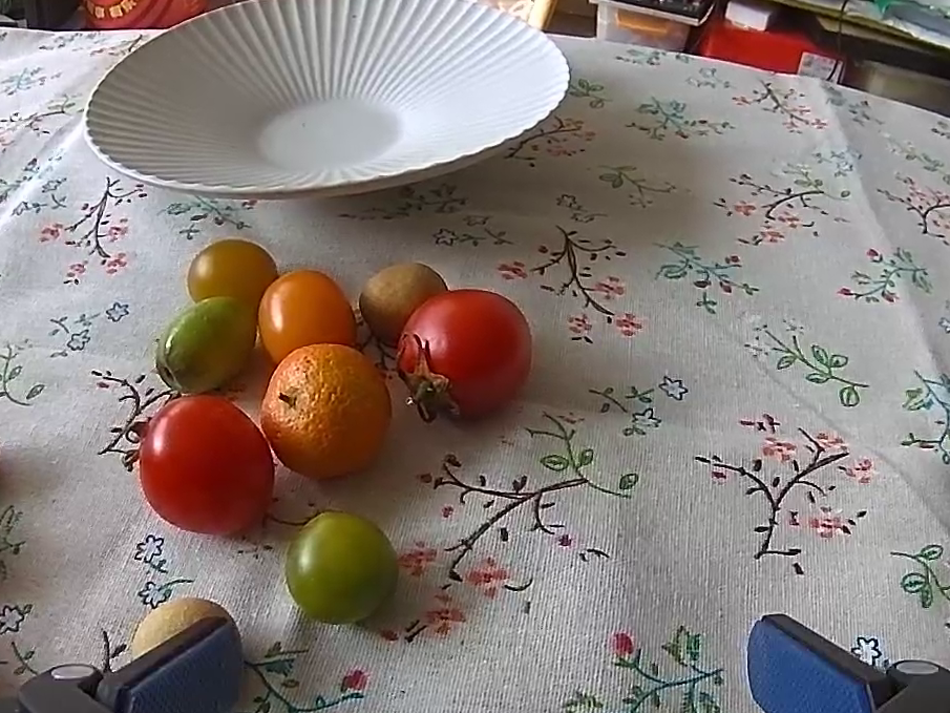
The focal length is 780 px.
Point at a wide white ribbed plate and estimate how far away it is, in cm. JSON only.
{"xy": [352, 89], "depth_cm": 35.0}
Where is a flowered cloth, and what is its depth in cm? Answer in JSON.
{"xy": [859, 378], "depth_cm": 25.1}
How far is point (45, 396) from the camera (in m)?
0.234
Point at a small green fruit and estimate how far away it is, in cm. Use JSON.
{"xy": [206, 345], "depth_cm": 22.6}
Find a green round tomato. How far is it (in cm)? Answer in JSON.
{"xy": [340, 563], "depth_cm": 17.9}
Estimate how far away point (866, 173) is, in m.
0.346
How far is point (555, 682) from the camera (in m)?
0.181
